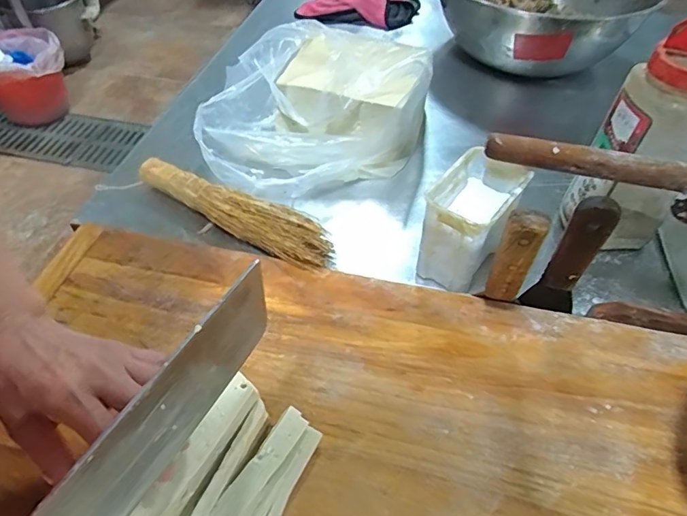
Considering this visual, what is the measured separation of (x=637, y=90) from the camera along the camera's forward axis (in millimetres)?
428

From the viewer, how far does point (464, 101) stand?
904 mm

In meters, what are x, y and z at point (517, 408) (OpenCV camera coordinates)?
(0.139, 0.120, 0.390)

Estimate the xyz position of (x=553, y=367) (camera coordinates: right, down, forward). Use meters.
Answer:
(0.179, 0.094, 0.415)

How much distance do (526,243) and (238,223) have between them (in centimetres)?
29.6

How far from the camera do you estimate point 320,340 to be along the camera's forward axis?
434 mm

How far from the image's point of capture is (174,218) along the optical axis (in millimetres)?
567

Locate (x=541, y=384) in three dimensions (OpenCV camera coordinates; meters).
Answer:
(0.165, 0.105, 0.405)

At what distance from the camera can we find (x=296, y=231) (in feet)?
1.61

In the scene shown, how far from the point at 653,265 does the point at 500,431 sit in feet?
0.86

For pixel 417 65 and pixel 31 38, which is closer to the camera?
pixel 417 65

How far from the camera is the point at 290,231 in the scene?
493mm

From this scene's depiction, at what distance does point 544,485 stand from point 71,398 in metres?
0.32

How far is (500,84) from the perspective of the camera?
81.6 cm

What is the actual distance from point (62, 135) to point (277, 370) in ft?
7.16

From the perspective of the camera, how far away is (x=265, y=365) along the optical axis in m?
0.41

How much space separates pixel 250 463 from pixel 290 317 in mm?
139

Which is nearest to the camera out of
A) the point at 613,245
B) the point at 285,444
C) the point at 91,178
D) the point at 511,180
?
the point at 285,444

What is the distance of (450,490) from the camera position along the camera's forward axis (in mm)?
351

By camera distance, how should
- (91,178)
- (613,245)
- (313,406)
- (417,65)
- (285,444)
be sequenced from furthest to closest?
(91,178) → (417,65) → (613,245) → (313,406) → (285,444)

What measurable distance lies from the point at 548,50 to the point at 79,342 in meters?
0.69

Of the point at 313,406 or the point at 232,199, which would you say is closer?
the point at 313,406

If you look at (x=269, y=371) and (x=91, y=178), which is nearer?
(x=269, y=371)
